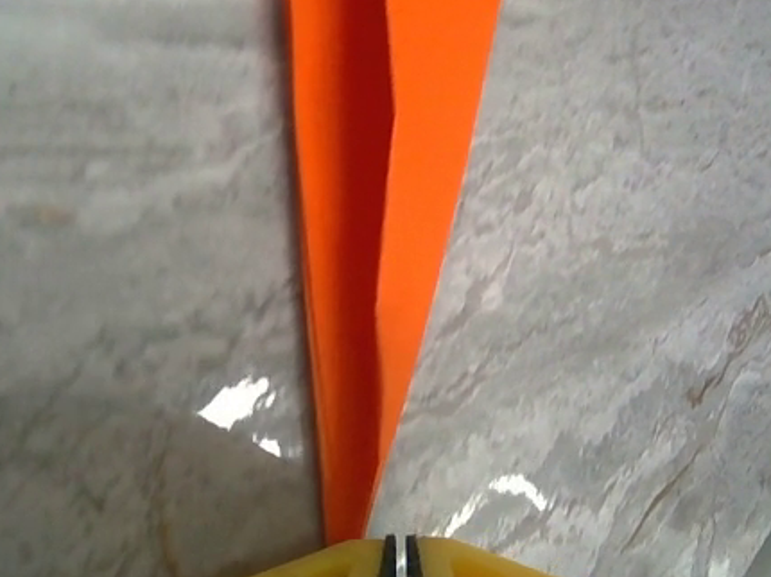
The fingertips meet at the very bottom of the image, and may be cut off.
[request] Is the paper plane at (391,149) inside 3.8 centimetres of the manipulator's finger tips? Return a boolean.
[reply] false
